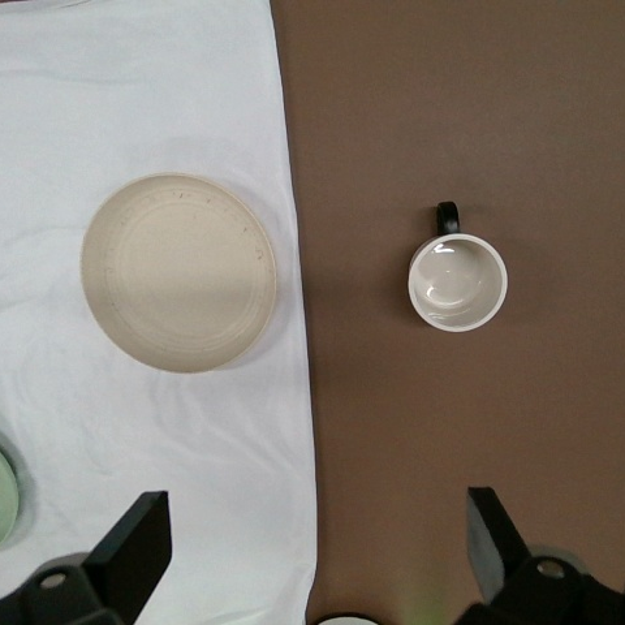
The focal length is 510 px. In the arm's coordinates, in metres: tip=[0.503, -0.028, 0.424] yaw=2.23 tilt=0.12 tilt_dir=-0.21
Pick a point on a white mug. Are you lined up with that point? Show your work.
White mug: at (457, 280)
Going straight down, the gripper lands at: (372, 295)
Gap right in the picture ≈ 0.097 m
Gap up in the picture ≈ 0.017 m
Picture right, in the arm's axes = (cos(yaw), sin(yaw)) = (cos(2.23), sin(2.23)) = (-0.612, 0.790)
Picture up, in the arm's axes = (-sin(yaw), cos(yaw)) = (-0.790, -0.612)
Move = gap right · picture right + gap up · picture up = 0.097 · (-0.612, 0.790) + 0.017 · (-0.790, -0.612) = (-0.073, 0.066) m
Target = tip + move = (0.503, -0.028) + (-0.073, 0.066) = (0.430, 0.038) m
Length of the move = √((-0.073)² + 0.066²) = 0.098 m
Lined up (within 0.02 m)? 0.098 ≥ 0.02, so no
